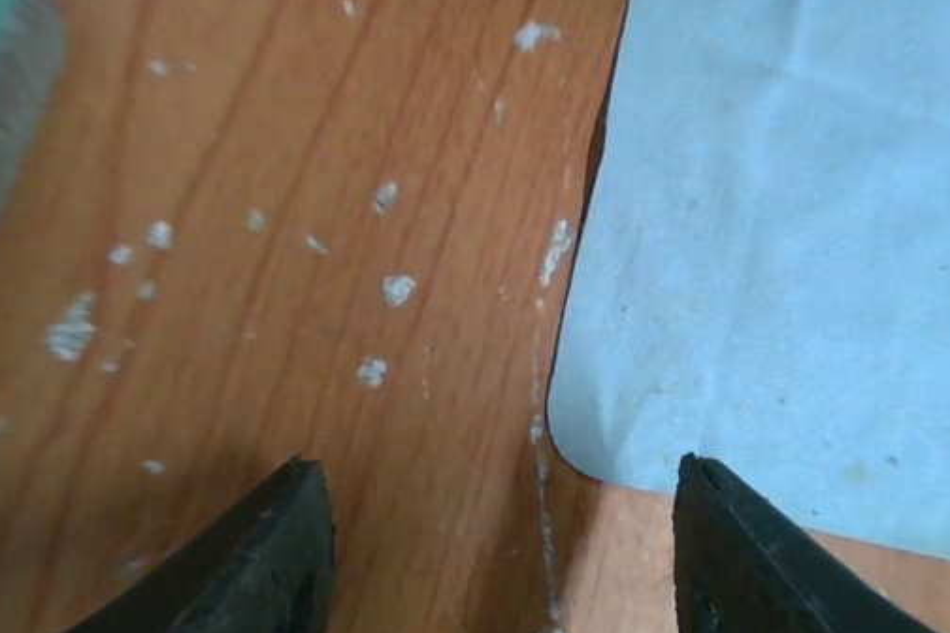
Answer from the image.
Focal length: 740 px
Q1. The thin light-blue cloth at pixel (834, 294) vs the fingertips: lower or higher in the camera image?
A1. higher

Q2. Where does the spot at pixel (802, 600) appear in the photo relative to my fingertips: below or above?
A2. below

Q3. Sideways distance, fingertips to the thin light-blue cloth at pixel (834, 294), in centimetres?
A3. 6cm to the right

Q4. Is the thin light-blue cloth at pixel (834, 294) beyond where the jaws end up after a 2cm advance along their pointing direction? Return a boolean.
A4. true

